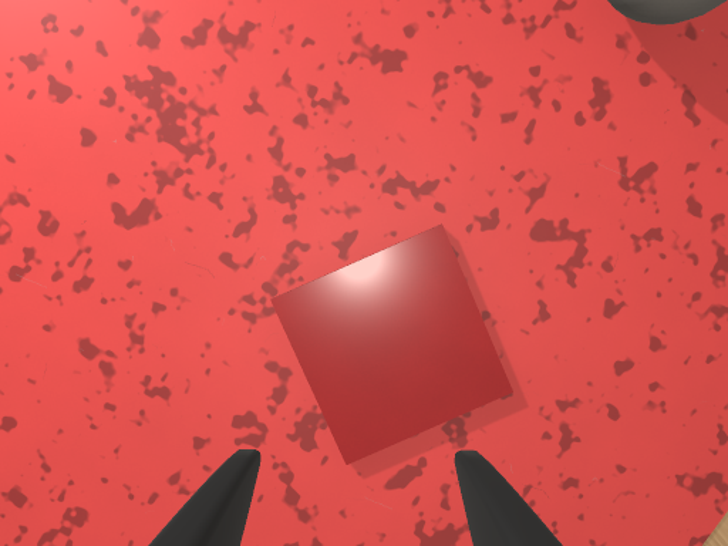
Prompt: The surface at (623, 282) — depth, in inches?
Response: 8 inches from the camera.

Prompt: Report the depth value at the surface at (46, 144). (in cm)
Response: It's roughly 18 centimeters from the lens.

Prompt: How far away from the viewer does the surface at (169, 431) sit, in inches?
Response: That's 8 inches.

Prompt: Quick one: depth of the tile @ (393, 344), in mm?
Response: Looks like 187 millimeters.

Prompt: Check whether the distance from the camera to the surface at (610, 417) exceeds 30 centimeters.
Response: No.

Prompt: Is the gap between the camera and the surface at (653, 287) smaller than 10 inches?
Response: Yes.

